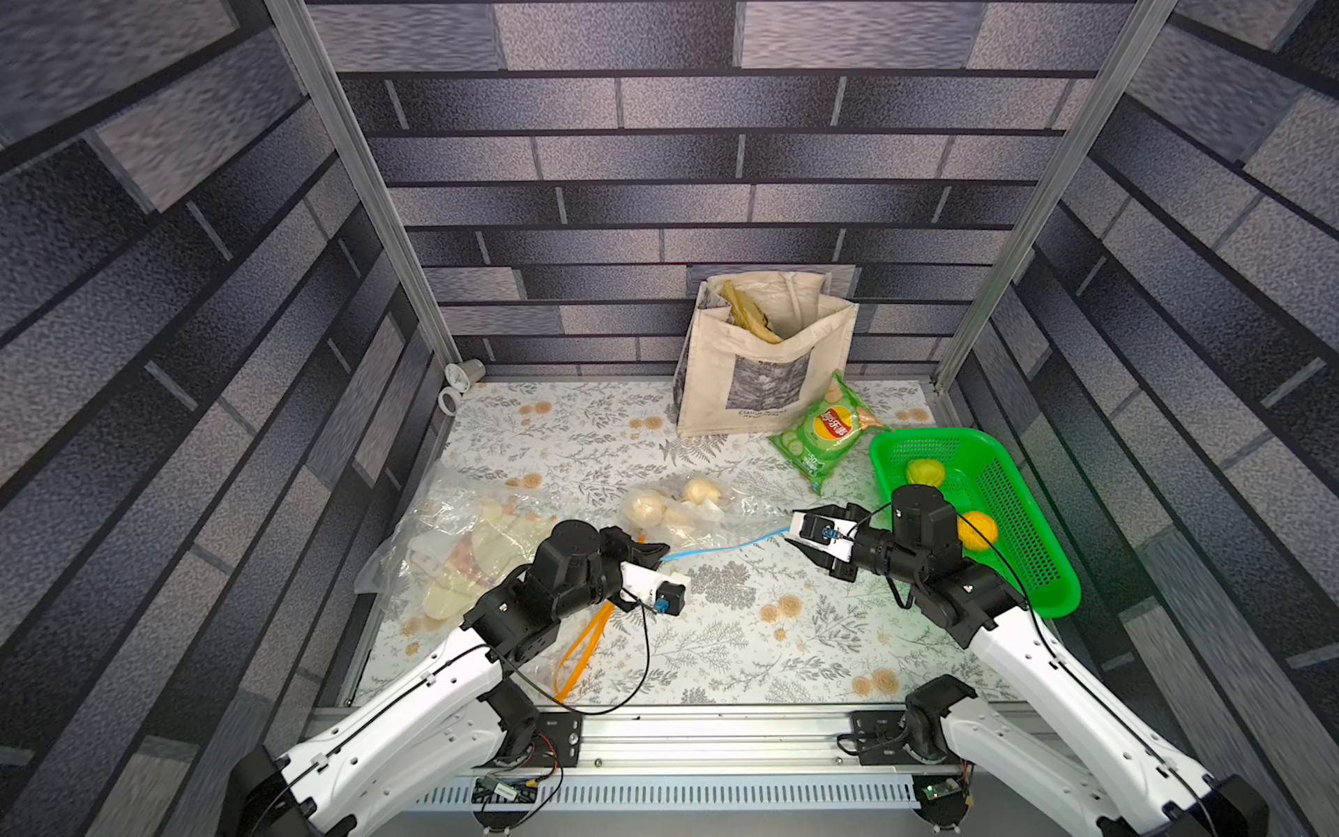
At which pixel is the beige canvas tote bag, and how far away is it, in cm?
(754, 352), 91.1 cm
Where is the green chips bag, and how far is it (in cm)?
(814, 445), 101.4 cm
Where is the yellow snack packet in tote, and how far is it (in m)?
(745, 311), 0.969 m
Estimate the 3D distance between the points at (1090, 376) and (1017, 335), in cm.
21.0
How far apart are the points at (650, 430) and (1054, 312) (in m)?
0.801
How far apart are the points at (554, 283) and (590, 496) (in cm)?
45.7
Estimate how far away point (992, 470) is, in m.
0.992
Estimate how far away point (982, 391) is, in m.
1.112
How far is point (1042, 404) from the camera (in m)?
0.935
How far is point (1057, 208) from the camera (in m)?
0.906
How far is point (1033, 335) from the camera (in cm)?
96.1
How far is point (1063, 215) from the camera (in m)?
0.892
